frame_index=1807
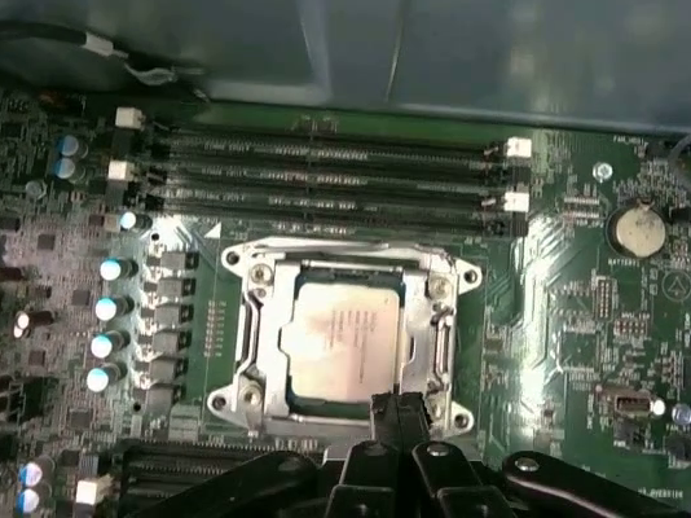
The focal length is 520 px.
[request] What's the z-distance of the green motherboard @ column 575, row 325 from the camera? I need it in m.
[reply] approx. 0.204 m
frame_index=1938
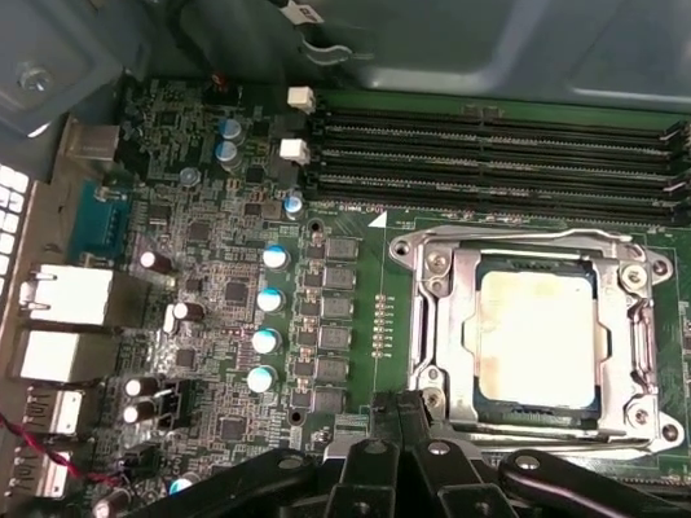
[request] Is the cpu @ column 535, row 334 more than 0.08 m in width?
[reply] no
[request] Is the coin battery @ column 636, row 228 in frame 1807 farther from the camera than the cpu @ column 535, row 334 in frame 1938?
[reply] yes
